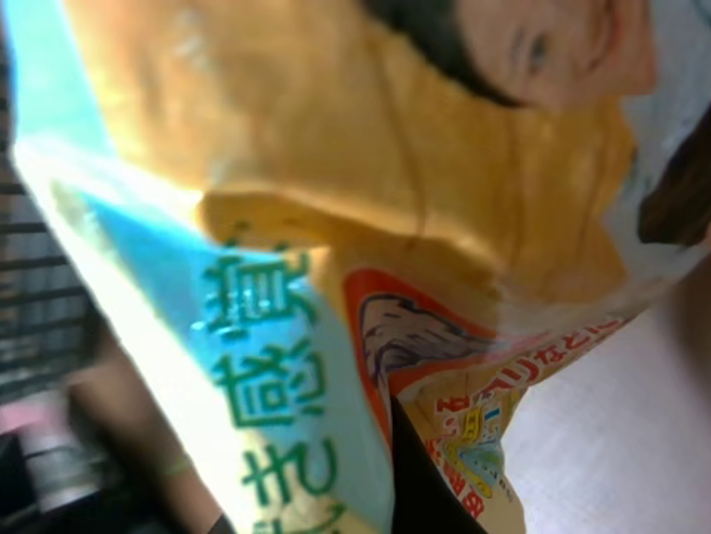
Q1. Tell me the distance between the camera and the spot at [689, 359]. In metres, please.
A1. roughly 0.208 m

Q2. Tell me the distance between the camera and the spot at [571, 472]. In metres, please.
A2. roughly 0.238 m

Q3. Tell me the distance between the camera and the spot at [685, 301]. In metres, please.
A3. roughly 0.208 m

